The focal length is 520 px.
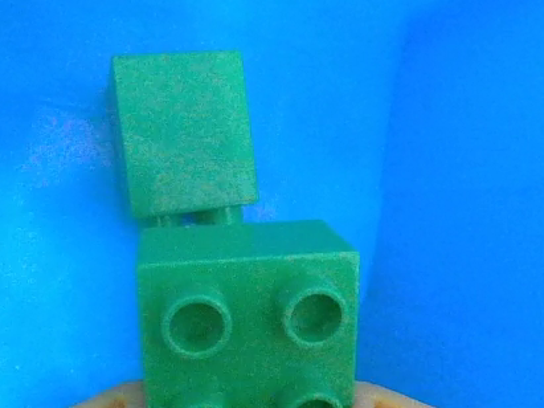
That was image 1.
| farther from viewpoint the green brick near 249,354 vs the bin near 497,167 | bin |
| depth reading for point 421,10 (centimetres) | 17.3 |
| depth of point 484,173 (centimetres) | 13.1 |
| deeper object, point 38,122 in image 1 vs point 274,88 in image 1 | point 274,88 in image 1 |
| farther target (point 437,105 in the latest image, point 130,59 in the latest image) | point 437,105 in the latest image |
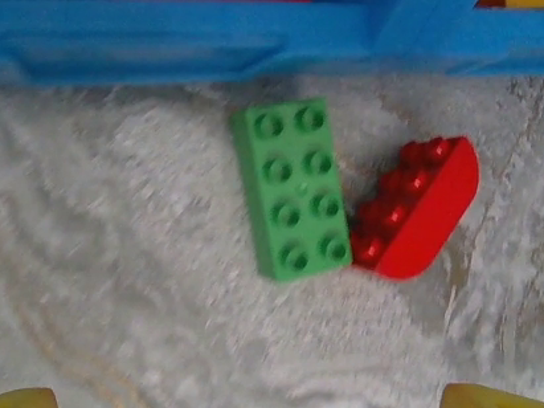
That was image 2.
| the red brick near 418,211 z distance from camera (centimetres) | 19.3 |
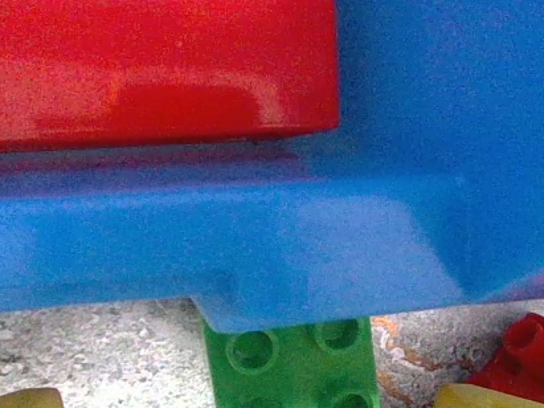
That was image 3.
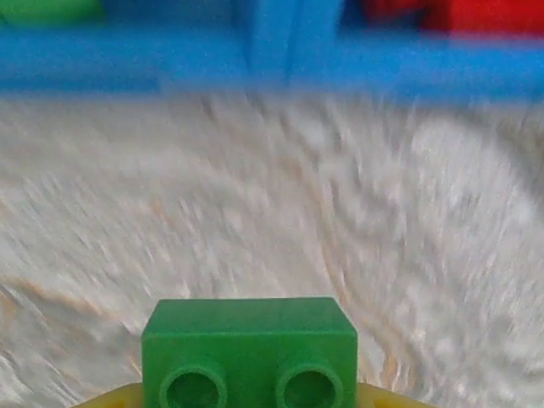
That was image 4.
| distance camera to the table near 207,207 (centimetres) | 22.9 |
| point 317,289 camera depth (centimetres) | 23.7 |
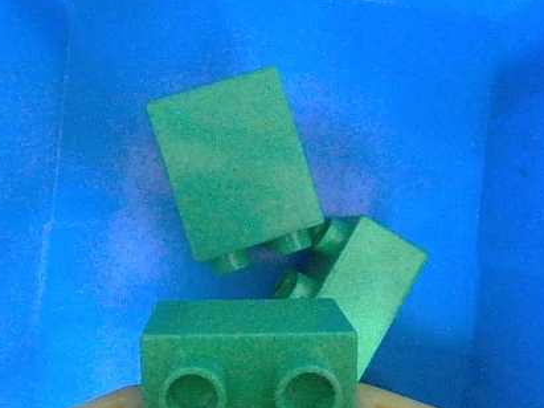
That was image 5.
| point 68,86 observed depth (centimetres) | 14.5 |
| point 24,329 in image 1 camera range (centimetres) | 14.0 |
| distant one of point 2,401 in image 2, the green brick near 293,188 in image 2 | green brick near 293,188 in image 2 |
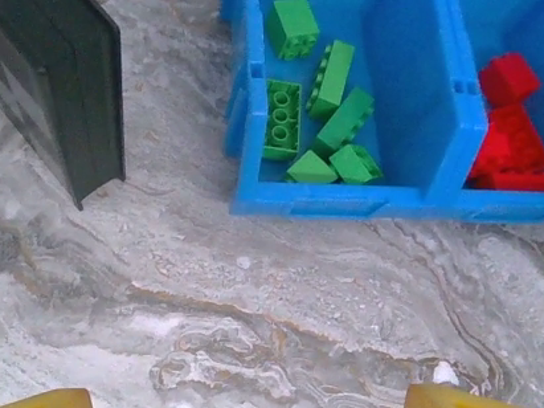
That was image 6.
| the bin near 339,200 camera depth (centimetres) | 37.9 |
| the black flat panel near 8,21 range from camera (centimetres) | 22.7 |
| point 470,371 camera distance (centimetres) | 41.5 |
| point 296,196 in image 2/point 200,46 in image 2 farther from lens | point 296,196 in image 2 |
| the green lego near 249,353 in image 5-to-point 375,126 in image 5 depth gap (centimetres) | 8.1 |
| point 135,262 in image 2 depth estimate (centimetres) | 18.7 |
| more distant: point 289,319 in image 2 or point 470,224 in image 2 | point 470,224 in image 2 |
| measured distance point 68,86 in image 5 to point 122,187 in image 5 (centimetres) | 3.2 |
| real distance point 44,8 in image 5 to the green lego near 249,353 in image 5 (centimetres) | 10.5 |
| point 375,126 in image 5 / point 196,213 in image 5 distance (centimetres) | 6.5 |
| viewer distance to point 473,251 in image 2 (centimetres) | 24.3 |
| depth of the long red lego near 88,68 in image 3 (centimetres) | 6.8 |
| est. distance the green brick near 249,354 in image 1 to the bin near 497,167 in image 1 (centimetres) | 8.6 |
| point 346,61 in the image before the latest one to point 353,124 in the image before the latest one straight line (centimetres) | 1.8 |
